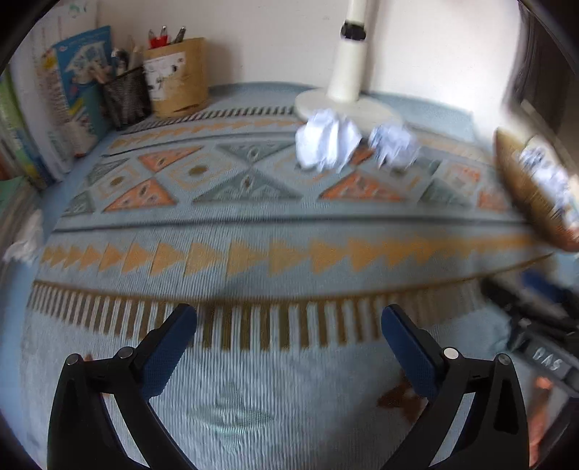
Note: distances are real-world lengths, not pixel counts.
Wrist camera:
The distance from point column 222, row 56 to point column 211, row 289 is 36.4 centimetres.
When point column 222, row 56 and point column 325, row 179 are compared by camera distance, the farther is point column 222, row 56.
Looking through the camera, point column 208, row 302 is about 11.8 centimetres away.
